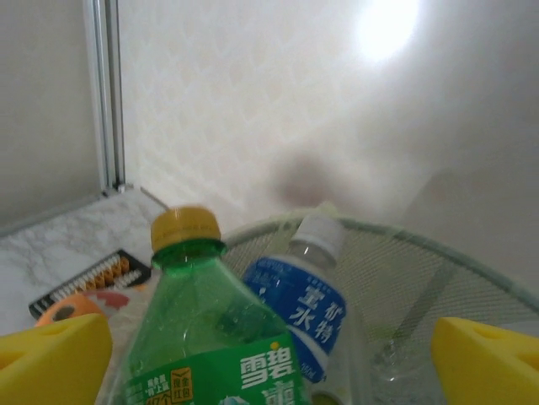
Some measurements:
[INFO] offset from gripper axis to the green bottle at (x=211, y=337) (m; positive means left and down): [0.020, 0.013]
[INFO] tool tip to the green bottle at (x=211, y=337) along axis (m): 0.011
